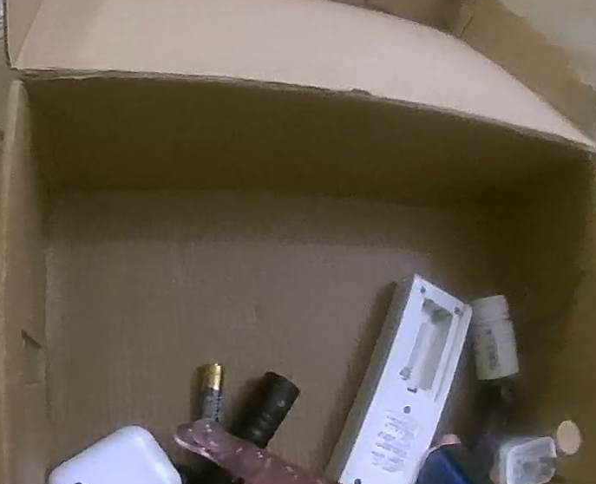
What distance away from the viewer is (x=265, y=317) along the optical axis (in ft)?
0.895

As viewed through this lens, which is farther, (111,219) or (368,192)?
(368,192)

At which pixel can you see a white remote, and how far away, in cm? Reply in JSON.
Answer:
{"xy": [409, 394], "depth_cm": 27.0}

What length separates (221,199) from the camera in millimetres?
282

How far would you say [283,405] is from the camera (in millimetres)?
247

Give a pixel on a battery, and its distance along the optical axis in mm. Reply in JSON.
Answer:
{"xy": [211, 394], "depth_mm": 246}

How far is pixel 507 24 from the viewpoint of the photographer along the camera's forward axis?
0.333 meters

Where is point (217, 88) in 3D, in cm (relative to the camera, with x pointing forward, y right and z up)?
(18.4, -2.7, 5.5)

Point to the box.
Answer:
[22,307]

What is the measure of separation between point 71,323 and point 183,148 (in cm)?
9.8

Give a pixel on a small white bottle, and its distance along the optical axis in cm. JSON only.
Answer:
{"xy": [493, 339], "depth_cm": 30.0}

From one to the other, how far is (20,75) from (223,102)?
2.93 inches

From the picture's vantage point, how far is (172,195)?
27.2cm

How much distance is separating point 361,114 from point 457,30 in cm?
22.1

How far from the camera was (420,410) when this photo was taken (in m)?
0.270

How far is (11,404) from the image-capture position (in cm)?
13.9

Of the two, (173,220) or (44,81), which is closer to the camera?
(44,81)

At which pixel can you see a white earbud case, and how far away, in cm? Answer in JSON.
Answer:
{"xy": [115, 482], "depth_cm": 20.6}

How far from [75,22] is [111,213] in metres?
0.099

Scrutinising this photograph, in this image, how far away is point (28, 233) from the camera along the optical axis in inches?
7.07

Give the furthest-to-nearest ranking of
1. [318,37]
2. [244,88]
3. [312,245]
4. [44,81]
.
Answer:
[312,245] > [318,37] > [244,88] > [44,81]

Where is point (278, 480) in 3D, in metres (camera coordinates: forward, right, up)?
(0.219, -0.006, -0.104)
